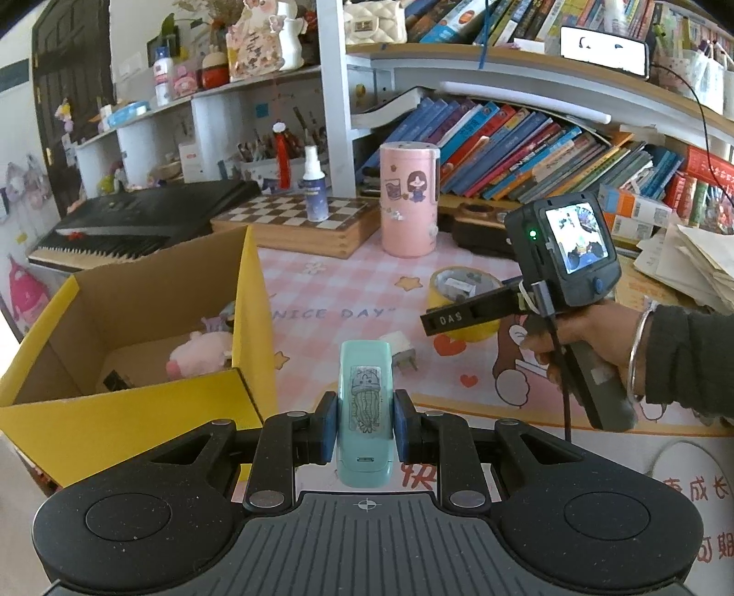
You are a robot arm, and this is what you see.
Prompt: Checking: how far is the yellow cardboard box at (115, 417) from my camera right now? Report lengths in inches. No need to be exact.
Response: Maybe 6in.

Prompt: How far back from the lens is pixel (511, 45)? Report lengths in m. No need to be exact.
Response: That's 0.37m.

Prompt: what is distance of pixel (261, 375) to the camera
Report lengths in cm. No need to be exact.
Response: Its depth is about 24cm.

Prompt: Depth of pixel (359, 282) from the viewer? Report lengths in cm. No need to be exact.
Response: 46cm, roughly.

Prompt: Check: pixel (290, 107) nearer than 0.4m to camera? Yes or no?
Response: no

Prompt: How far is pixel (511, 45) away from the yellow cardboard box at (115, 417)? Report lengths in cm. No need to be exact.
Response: 65cm

